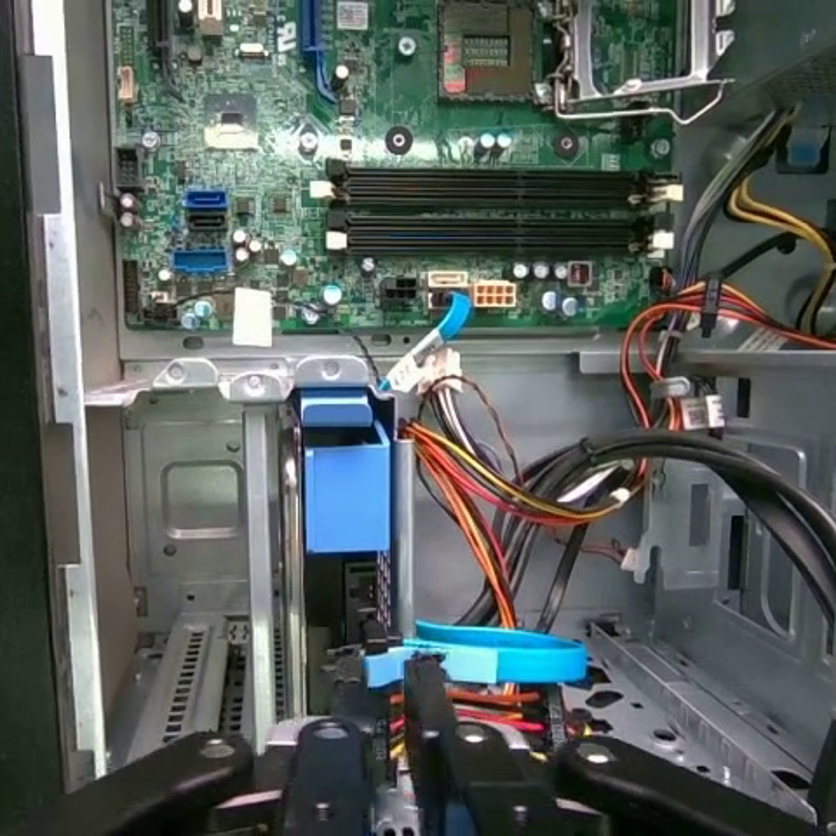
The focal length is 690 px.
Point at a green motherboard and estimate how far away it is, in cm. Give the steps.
Pixel: (359, 161)
Opposite edges: (115, 165), (669, 165)
Span in the image = 669 - 115 = 554 px
Physical span ≈ 24.7 cm
Distance from the camera = focal length · physical span / span in the image = 690 · 24.7 / 554 = 30.8 cm
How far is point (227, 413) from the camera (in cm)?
32.1
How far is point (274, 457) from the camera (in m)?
0.179
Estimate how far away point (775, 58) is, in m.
0.260
